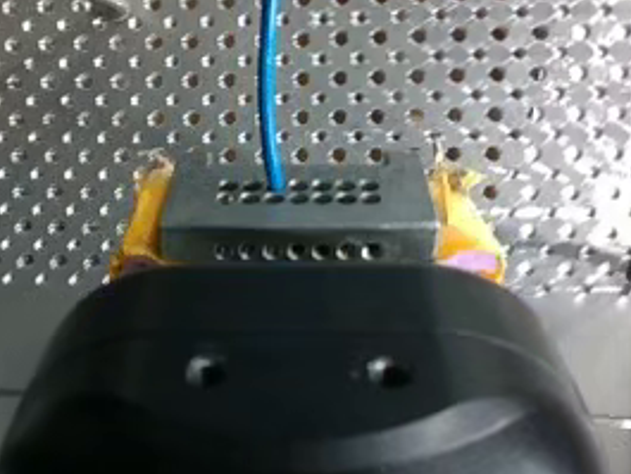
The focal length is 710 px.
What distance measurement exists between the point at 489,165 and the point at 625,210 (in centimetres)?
7.2

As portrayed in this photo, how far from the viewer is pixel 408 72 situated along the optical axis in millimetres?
376

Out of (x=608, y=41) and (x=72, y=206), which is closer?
(x=608, y=41)

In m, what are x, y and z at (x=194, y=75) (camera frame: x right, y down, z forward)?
(-0.066, -0.088, 0.386)

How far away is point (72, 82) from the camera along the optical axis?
0.389 m

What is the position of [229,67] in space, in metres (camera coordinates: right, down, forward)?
(-0.046, -0.090, 0.381)

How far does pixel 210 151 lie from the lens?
15.33 inches

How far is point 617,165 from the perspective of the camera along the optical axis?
37.6 centimetres

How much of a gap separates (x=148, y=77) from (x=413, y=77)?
0.467 ft

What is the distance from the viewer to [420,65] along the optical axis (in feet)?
1.232

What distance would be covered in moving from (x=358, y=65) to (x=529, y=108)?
0.091 metres

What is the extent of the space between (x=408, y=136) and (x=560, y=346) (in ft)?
0.455

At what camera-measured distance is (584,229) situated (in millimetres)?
381

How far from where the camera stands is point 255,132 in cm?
38.7

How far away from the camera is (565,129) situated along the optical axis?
37.5 cm

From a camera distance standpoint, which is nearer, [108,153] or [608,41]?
[608,41]
